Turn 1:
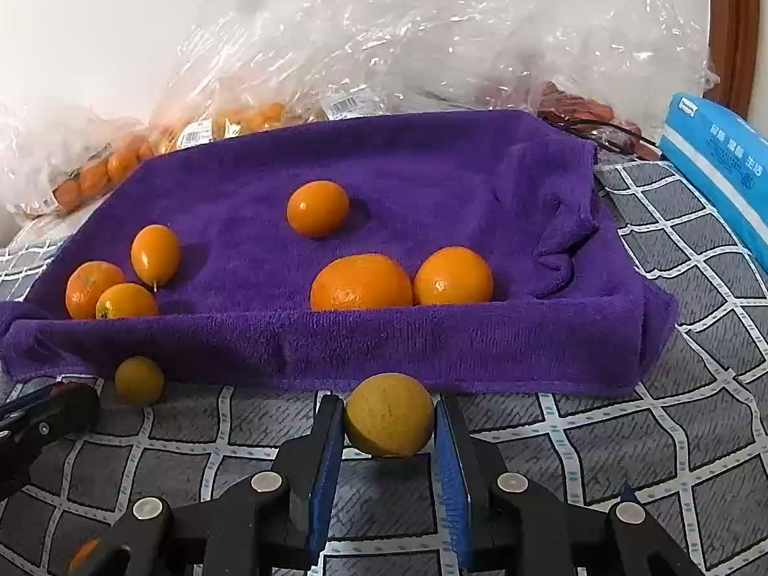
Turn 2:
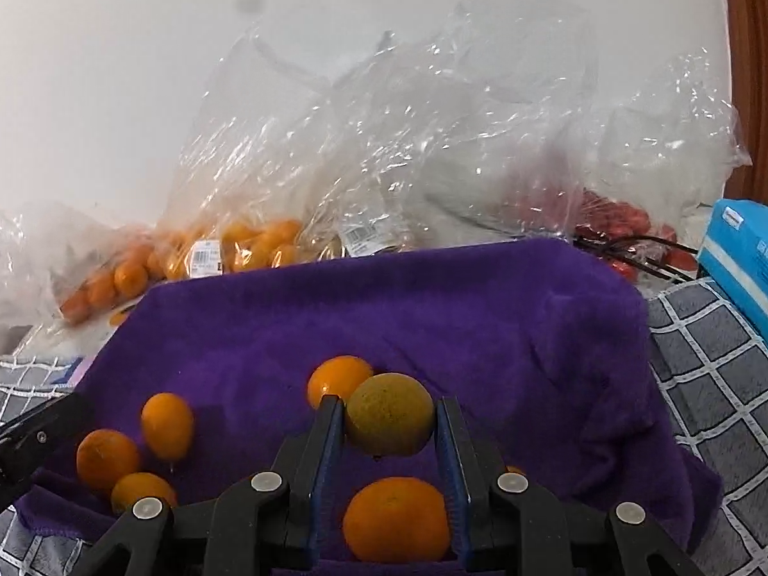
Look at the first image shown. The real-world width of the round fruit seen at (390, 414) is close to 25 millimeters.
